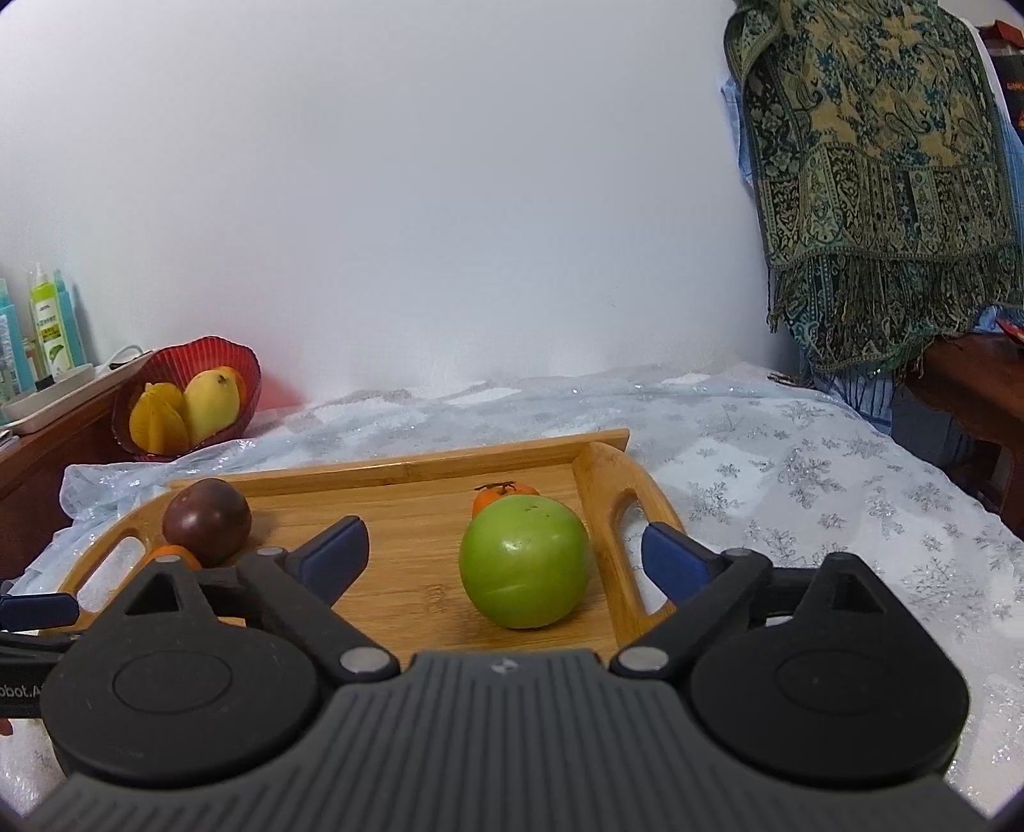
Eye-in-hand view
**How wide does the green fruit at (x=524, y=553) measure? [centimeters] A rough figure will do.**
approx. 6cm

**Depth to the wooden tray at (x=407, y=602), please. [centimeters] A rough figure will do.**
approx. 23cm

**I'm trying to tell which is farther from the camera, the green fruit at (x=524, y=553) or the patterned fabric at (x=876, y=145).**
the patterned fabric

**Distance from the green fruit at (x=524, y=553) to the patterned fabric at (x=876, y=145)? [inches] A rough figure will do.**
approx. 27in

